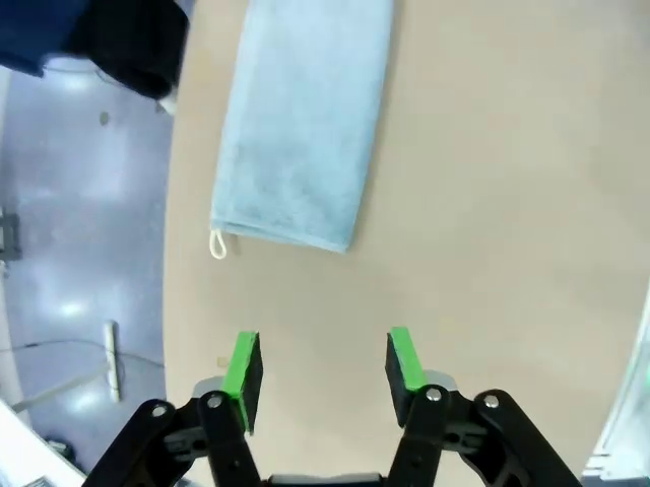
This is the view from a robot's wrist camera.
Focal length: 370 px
[request] Depth to the spot at pixel (231, 118), please. Measure in millimetres. Answer in JSON.
[reply] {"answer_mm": 407}
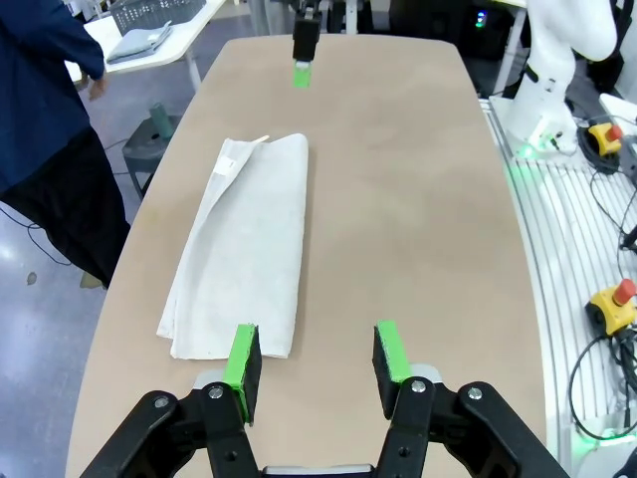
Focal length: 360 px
[request] Depth to the towel located at (244, 258), please. Measure in millimetres. Answer in JSON.
[reply] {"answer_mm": 479}
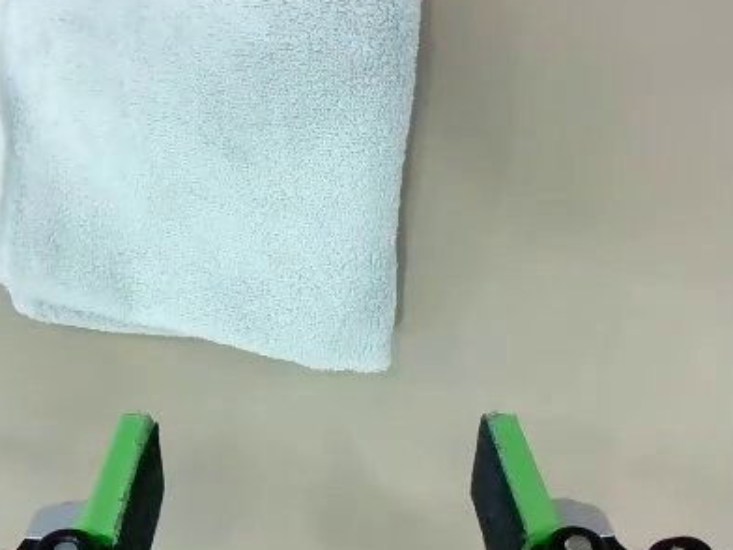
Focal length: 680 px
[request] Depth to the spot at pixel (242, 219), please. Measure in millimetres. Answer in JSON.
[reply] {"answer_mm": 271}
